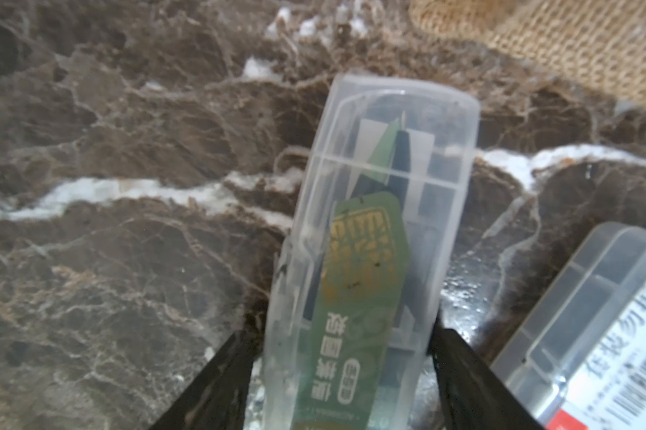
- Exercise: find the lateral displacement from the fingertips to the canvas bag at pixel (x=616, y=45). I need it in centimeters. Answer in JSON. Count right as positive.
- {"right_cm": 6.4}
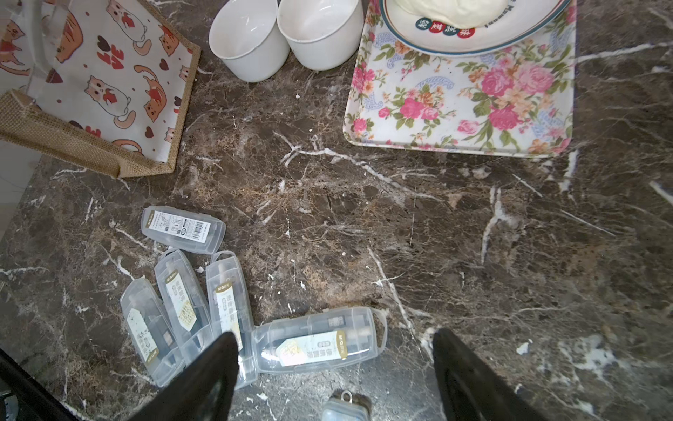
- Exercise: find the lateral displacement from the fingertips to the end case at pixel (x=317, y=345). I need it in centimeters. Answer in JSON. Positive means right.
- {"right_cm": -1.8}
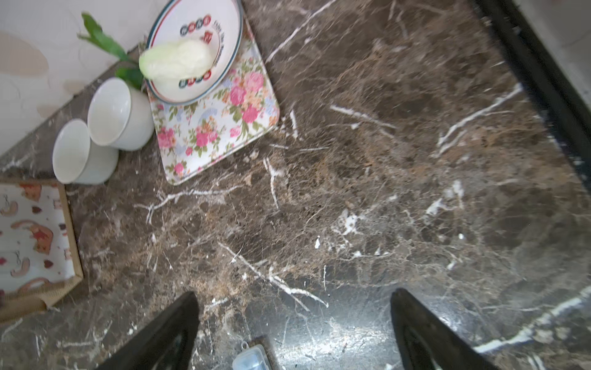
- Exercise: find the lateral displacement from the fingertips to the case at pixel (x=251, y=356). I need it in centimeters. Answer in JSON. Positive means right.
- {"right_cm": -5.4}
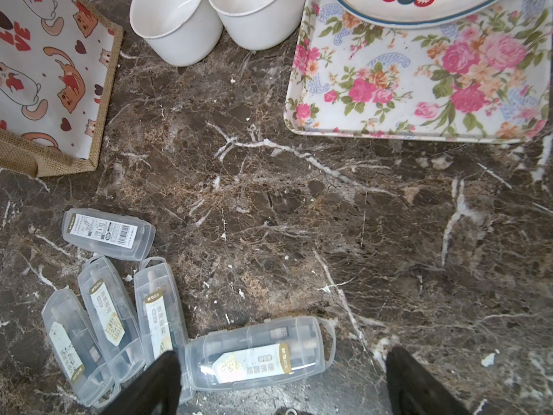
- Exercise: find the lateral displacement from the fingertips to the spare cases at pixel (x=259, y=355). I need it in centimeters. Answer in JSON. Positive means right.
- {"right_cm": -2.1}
